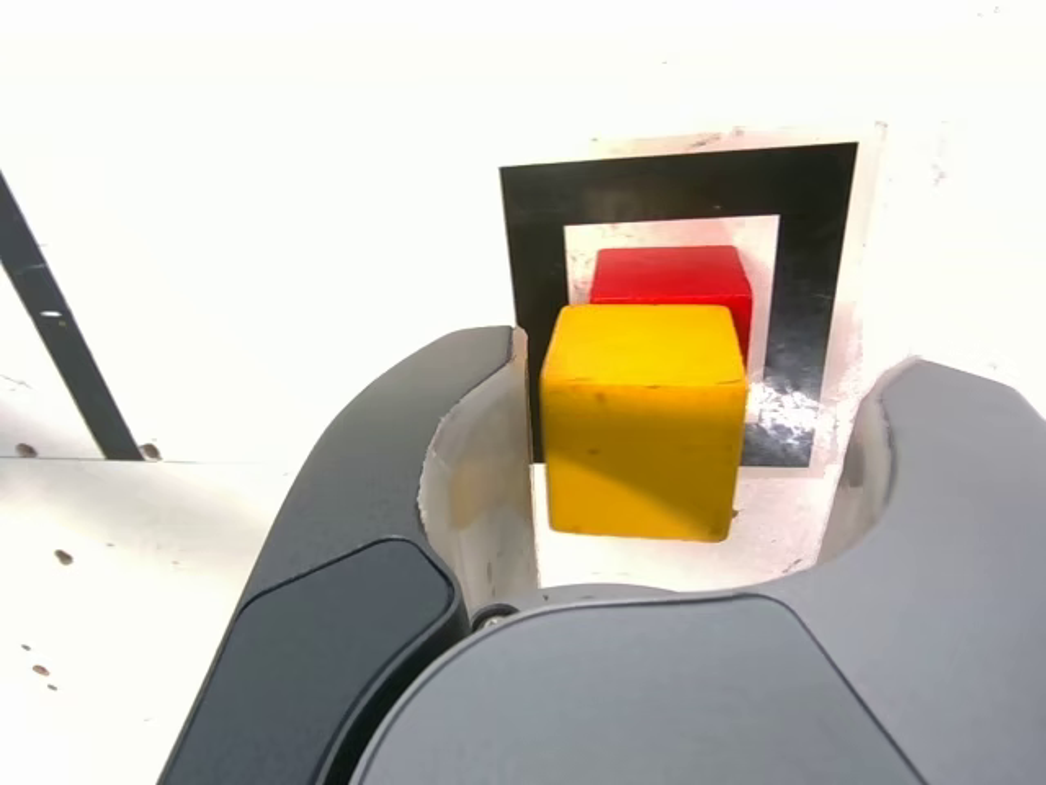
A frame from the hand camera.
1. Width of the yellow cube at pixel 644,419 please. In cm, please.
My estimate is 4.0cm.
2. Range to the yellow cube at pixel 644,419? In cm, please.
I'd say 12.7cm.
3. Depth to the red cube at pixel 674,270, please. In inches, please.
About 6.8in.
